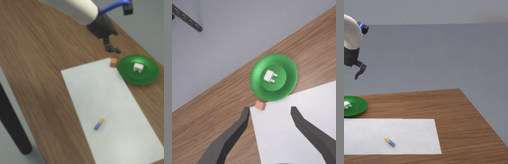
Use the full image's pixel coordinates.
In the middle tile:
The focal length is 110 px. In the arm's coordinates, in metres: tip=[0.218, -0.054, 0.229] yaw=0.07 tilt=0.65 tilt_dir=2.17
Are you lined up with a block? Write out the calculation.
Block: at (260, 105)
Spot straight below the gripper: (290, 110)
Offset right in the image: about -0.093 m
Offset up in the image: about 0.019 m
Image right, in the arm's axes = (cos(yaw), sin(yaw)) = (cos(0.07), sin(0.07)) = (0.998, 0.070)
Image up, in the arm's axes = (-sin(yaw), cos(yaw)) = (-0.070, 0.998)
Move = offset right * image right + offset up * image up = -0.093 * (0.998, 0.070) + 0.019 * (-0.070, 0.998) = (-0.094, 0.012) m
Target = tip + move = (0.218, -0.054) + (-0.094, 0.012) = (0.124, -0.042) m
Length of the move = sqrt((-0.094)^2 + 0.012^2) = 0.095 m
Lined up (within 0.02 m)? 0.095 >= 0.02, so no
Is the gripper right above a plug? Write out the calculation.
Plug: at (270, 76)
Spot straight below the gripper: (290, 110)
Offset right in the image: about -0.060 m
Offset up in the image: about 0.116 m
Image right, in the arm's axes = (cos(yaw), sin(yaw)) = (cos(0.07), sin(0.07)) = (0.998, 0.070)
Image up, in the arm's axes = (-sin(yaw), cos(yaw)) = (-0.070, 0.998)
Move = offset right * image right + offset up * image up = -0.060 * (0.998, 0.070) + 0.116 * (-0.070, 0.998) = (-0.068, 0.112) m
Target = tip + move = (0.218, -0.054) + (-0.068, 0.112) = (0.150, 0.058) m
Length of the move = sqrt((-0.068)^2 + 0.112^2) = 0.131 m
Lined up (within 0.02 m)? 0.131 >= 0.02, so no
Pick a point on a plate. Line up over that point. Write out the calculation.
Plate: at (281, 81)
Spot straight below the gripper: (290, 110)
Offset right in the image: about -0.026 m
Offset up in the image: about 0.100 m
Image right, in the arm's axes = (cos(yaw), sin(yaw)) = (cos(0.07), sin(0.07)) = (0.998, 0.070)
Image up, in the arm's axes = (-sin(yaw), cos(yaw)) = (-0.070, 0.998)
Move = offset right * image right + offset up * image up = -0.026 * (0.998, 0.070) + 0.100 * (-0.070, 0.998) = (-0.033, 0.098) m
Target = tip + move = (0.218, -0.054) + (-0.033, 0.098) = (0.185, 0.044) m
Length of the move = sqrt((-0.033)^2 + 0.098^2) = 0.103 m
Lined up before the move (within 0.02 m)? 0.103 >= 0.02, so no
